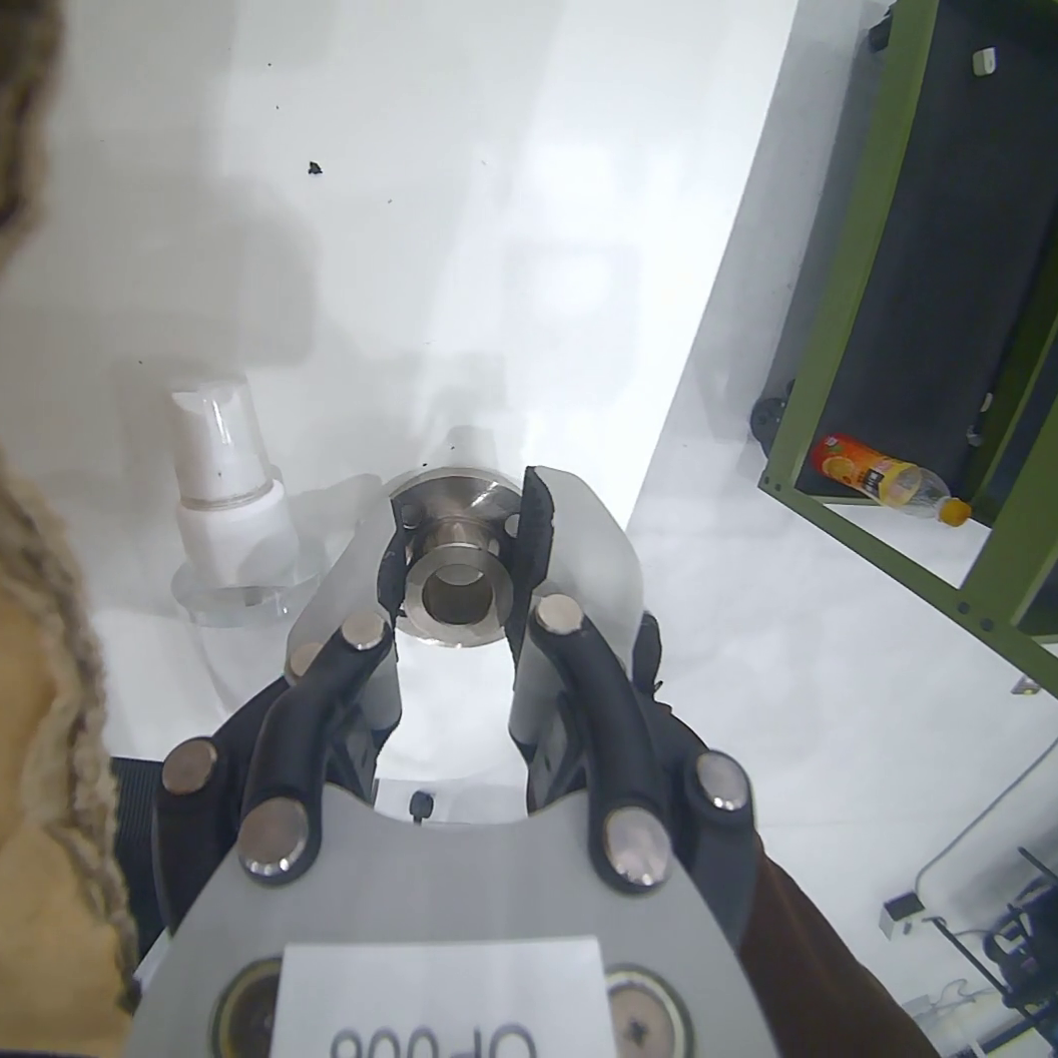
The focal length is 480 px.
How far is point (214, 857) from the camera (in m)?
0.061
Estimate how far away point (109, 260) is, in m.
0.113
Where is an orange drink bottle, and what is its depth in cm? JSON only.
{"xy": [887, 479], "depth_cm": 58.9}
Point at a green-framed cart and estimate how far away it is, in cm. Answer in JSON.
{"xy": [847, 301], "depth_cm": 57.5}
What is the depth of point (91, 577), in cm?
15.4
